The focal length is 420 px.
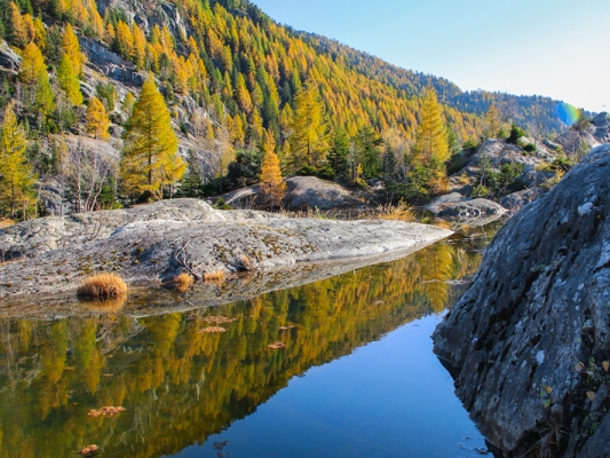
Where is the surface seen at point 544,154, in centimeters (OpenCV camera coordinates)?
(2724, -855, 4893)

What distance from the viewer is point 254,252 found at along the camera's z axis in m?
14.3

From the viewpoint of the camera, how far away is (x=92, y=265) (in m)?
12.4

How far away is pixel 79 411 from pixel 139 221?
556 inches

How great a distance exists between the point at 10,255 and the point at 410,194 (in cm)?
3848

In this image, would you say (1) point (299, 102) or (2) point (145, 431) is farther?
(1) point (299, 102)

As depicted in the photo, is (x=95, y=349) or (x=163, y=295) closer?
(x=95, y=349)

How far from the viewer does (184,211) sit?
20633 mm

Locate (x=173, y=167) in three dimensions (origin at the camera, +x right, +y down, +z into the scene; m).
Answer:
(-12.61, -5.86, 40.25)

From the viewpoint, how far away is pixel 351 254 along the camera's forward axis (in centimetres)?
1609

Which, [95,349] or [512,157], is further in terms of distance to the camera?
[512,157]

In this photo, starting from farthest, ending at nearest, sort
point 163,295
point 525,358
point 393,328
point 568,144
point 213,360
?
1. point 568,144
2. point 163,295
3. point 393,328
4. point 213,360
5. point 525,358

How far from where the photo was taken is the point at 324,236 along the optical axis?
16851mm

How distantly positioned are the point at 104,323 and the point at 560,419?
766 cm

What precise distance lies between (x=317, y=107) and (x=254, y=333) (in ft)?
186

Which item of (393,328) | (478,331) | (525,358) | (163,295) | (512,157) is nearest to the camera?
(525,358)

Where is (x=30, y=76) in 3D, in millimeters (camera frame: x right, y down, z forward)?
(-50892, -28304, 77269)

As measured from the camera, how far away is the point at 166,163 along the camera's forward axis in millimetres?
37378

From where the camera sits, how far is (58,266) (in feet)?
39.8

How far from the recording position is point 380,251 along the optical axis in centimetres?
1709

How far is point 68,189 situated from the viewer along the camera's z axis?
43406 millimetres

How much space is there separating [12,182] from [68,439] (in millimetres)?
38935

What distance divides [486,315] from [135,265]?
1048 cm
